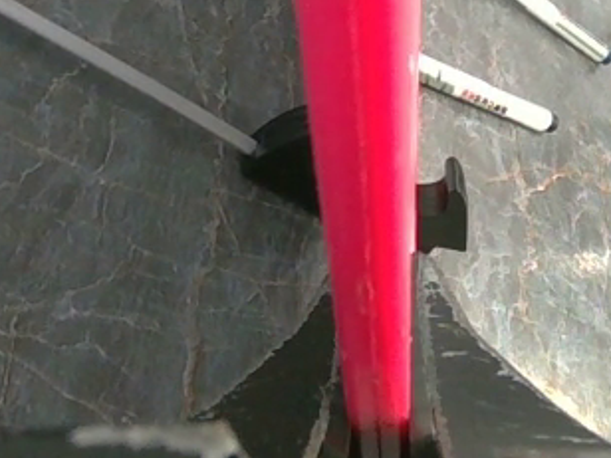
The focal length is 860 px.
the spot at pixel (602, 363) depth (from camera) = 12.8 in
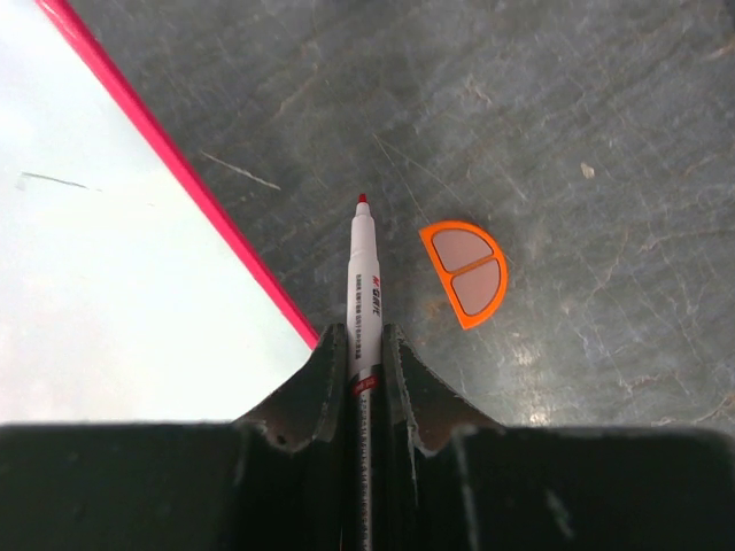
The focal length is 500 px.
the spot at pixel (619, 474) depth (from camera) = 1.3 in
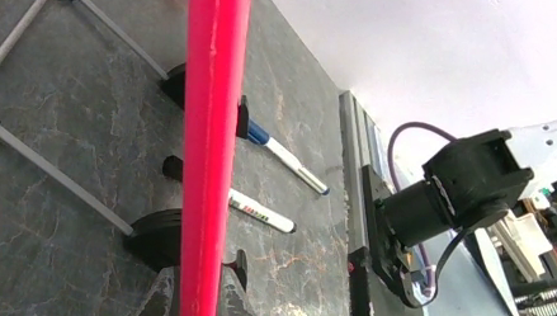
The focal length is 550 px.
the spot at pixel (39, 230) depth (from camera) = 8.7 in
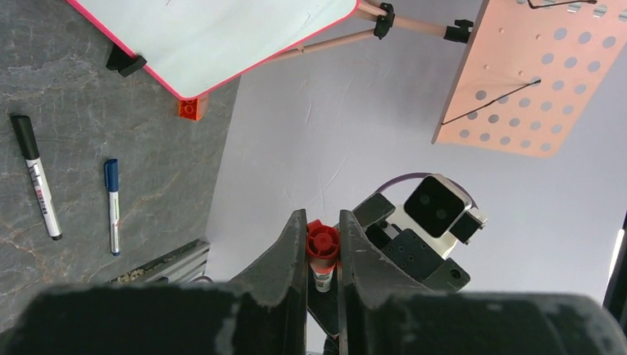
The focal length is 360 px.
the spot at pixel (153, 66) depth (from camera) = 16.9 in
